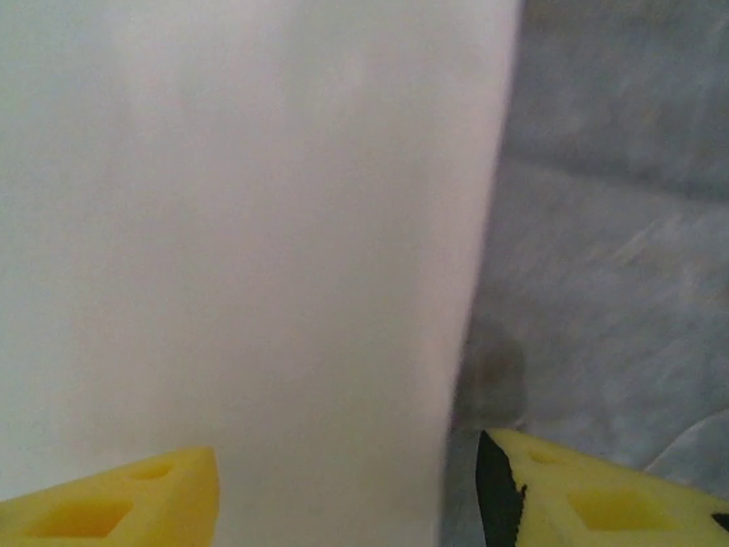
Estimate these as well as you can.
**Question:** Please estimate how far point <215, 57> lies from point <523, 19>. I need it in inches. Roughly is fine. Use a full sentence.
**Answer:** Point <215, 57> and point <523, 19> are 2 inches apart.

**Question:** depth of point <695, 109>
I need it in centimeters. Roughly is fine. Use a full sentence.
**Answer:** From the lens, point <695, 109> is about 10 centimeters away.

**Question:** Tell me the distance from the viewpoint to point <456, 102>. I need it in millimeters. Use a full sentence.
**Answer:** The range from the camera to point <456, 102> is 99 millimeters.

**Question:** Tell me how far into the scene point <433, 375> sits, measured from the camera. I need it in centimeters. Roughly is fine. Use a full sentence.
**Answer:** From where the picture was taken, point <433, 375> is about 10 centimeters away.

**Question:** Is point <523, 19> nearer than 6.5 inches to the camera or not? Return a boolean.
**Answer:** True

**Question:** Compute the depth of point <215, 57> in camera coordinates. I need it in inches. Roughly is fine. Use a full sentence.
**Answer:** Point <215, 57> has a depth from the camera of 4 inches.

